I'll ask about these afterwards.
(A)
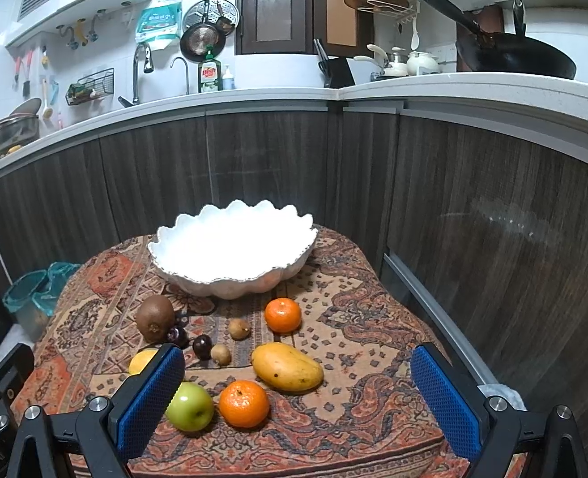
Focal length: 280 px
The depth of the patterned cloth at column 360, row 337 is 0.320 metres.
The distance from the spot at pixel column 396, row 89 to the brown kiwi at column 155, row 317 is 0.567 metres.
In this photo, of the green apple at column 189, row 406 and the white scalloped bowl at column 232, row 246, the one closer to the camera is the green apple.
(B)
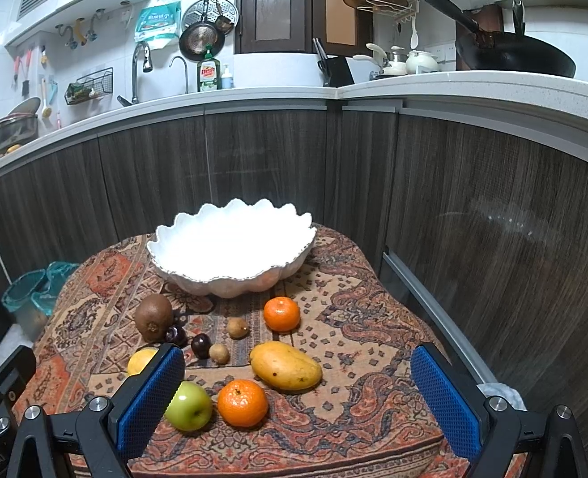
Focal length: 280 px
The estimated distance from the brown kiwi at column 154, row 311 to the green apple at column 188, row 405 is 0.145 metres.
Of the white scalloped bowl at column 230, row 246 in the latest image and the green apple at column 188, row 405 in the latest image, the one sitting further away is the white scalloped bowl.
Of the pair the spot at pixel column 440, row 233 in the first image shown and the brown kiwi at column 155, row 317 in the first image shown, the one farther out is the spot at pixel column 440, row 233 in the first image shown.
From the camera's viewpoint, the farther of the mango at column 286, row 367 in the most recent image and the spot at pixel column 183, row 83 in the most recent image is the spot at pixel column 183, row 83 in the most recent image.
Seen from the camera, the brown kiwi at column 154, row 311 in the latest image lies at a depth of 0.304 metres.
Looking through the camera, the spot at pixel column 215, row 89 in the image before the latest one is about 1.134 metres away.
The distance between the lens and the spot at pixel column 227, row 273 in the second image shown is 0.448 metres.
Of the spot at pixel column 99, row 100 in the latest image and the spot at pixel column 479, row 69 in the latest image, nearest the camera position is the spot at pixel column 479, row 69 in the latest image.
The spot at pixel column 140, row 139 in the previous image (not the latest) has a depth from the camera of 0.782 metres.
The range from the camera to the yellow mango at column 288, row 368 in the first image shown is 0.248 metres.
